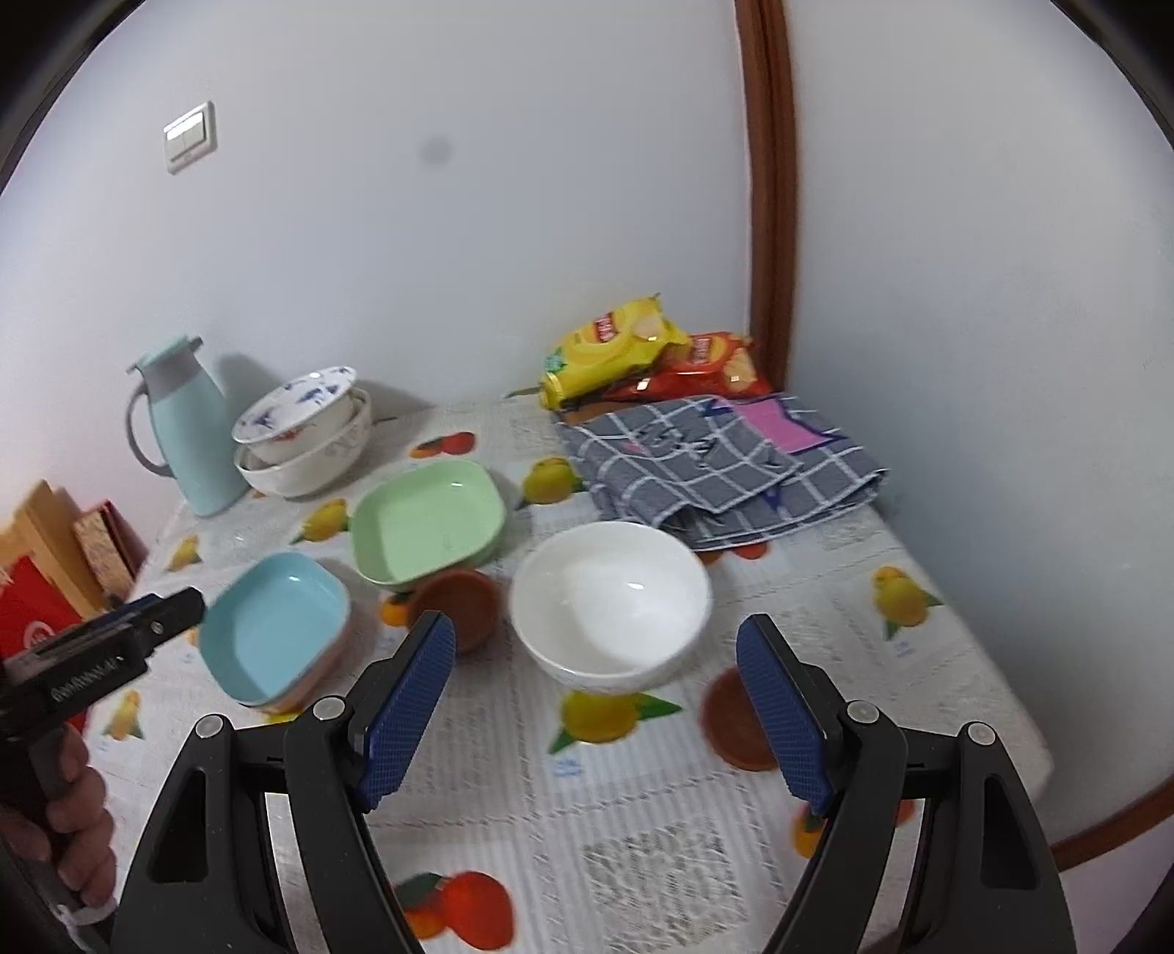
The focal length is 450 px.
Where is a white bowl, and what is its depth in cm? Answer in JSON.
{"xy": [613, 599], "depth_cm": 32.0}
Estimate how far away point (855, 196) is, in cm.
38.7
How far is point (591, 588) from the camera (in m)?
0.32
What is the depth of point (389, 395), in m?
0.59
